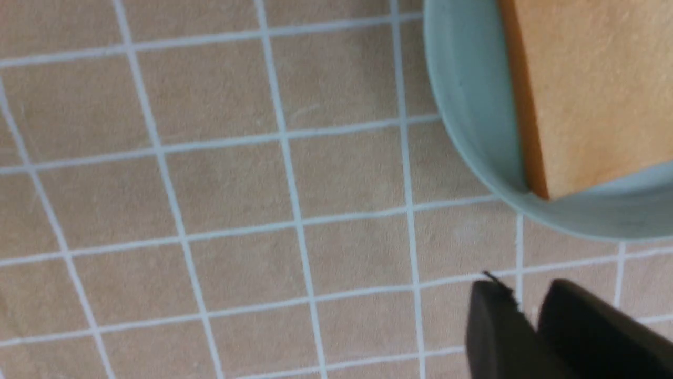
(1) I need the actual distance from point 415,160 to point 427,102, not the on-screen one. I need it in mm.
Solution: 24
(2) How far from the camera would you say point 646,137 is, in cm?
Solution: 18.3
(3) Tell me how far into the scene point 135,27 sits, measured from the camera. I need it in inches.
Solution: 6.6
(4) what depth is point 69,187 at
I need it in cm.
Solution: 18.5
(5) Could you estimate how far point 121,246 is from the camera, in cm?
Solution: 19.7
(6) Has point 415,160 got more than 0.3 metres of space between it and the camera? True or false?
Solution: false
